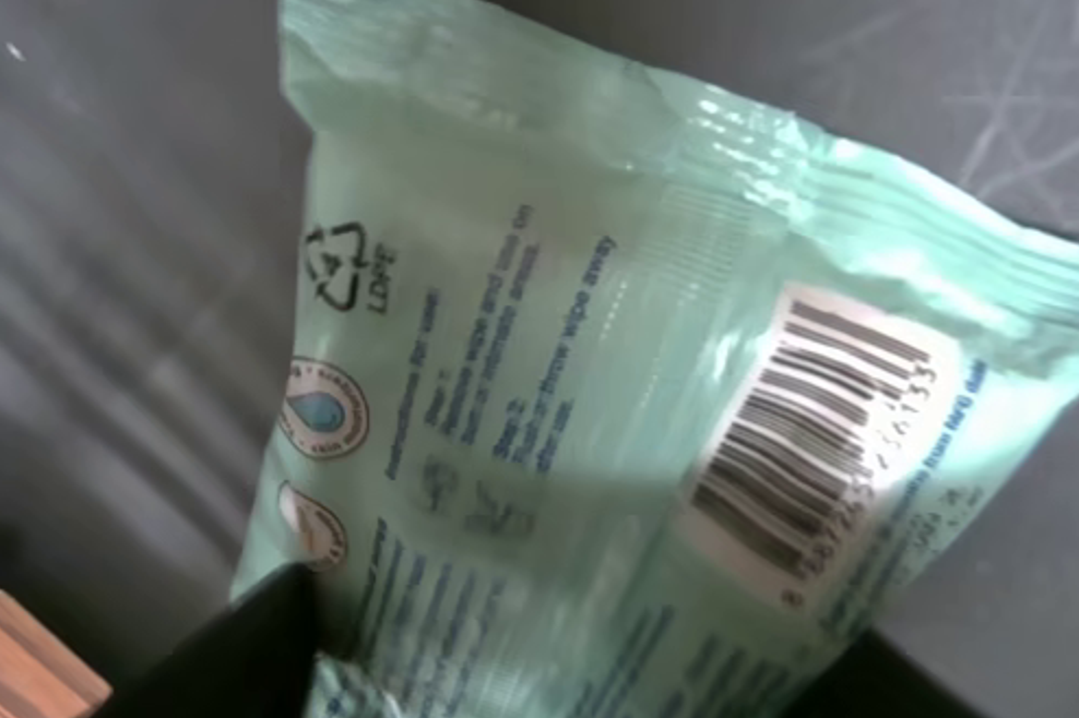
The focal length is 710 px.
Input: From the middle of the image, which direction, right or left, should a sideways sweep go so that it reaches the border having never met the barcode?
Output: left
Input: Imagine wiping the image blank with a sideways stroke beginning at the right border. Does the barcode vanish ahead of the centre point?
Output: yes
